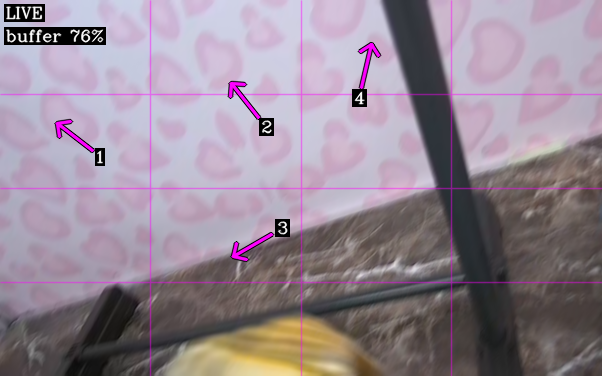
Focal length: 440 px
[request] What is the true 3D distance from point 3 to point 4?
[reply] approx 14.0 inches
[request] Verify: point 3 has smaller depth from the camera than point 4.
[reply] Nope
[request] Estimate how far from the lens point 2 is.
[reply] Estimated at 24.2 inches.
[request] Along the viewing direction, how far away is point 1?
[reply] Maybe 26.9 inches.
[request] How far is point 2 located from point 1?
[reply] My estimate is 9.8 inches.
